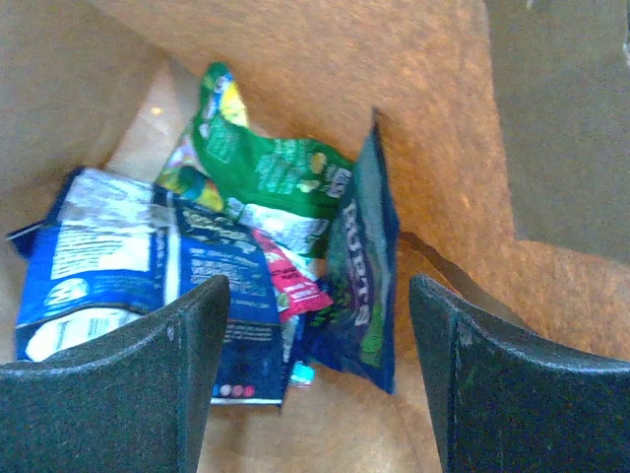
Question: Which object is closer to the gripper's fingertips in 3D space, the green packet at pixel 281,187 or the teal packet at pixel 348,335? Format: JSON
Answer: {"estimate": "teal packet"}

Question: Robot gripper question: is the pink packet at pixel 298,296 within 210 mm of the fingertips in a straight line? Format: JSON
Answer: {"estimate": true}

